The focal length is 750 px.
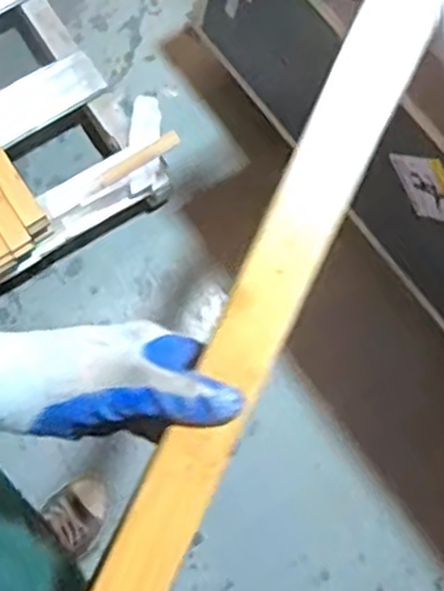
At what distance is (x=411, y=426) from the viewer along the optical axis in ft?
5.54

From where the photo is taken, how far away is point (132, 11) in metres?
1.59

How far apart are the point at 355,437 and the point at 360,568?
0.32 m

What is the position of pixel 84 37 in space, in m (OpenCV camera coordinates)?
(-0.299, -0.562, 1.559)

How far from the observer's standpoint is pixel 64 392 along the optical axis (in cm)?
45.8

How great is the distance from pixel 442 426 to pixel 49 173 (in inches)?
37.55

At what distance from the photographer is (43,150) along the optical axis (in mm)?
1486

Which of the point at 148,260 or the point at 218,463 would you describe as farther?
the point at 148,260

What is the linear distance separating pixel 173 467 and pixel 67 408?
72 mm

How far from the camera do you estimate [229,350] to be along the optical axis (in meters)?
0.48

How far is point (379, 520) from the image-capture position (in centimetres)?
149.9

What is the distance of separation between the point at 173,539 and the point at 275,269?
169 mm

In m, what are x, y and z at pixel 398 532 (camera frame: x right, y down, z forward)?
(0.311, 0.414, 1.509)

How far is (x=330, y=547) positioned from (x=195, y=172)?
0.75 meters

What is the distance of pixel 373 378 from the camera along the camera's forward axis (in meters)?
1.72

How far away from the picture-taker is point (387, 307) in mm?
1671

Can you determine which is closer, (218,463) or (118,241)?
(218,463)

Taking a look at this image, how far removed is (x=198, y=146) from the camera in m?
1.62

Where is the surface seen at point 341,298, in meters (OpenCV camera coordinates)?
(0.253, -0.004, 1.702)

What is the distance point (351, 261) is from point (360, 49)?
3.880 ft
